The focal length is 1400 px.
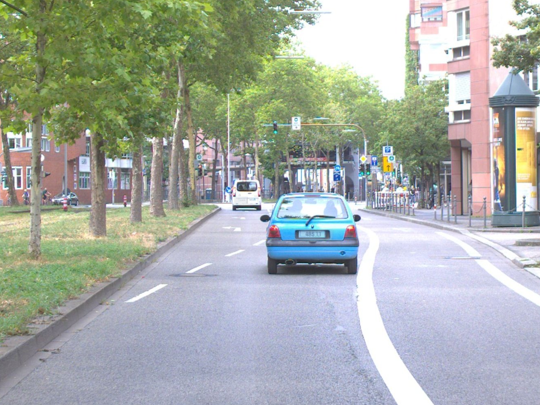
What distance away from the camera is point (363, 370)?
11.5 metres

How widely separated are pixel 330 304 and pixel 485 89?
42.6 metres

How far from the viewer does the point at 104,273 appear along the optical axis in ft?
64.8

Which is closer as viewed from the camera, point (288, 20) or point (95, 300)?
point (95, 300)

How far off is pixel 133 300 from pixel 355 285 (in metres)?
4.01

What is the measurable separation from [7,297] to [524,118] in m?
33.0

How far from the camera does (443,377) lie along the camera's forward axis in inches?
439

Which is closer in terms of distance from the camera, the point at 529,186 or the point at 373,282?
the point at 373,282

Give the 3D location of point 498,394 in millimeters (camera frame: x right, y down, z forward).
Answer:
(1658, 1382, 10132)

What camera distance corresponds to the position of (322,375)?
11153 millimetres

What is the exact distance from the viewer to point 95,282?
18.3 m

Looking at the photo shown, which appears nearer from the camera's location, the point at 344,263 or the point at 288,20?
the point at 344,263

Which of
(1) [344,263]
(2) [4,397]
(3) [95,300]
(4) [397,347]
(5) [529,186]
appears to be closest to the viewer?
(2) [4,397]

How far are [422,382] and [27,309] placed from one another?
17.1 ft

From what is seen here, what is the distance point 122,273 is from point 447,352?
867 cm

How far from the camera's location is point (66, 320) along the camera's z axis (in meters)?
13.9

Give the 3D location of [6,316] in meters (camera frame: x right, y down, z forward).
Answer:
(-2.55, 1.09, 13.57)

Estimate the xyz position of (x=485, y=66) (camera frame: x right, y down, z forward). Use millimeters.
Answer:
(9102, -5714, 59245)

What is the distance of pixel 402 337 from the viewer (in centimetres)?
1426

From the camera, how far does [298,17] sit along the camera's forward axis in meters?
57.4

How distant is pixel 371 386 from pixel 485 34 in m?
49.9

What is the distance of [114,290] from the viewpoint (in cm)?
1827

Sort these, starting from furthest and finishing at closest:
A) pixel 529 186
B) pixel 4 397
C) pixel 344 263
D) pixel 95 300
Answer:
1. pixel 529 186
2. pixel 344 263
3. pixel 95 300
4. pixel 4 397
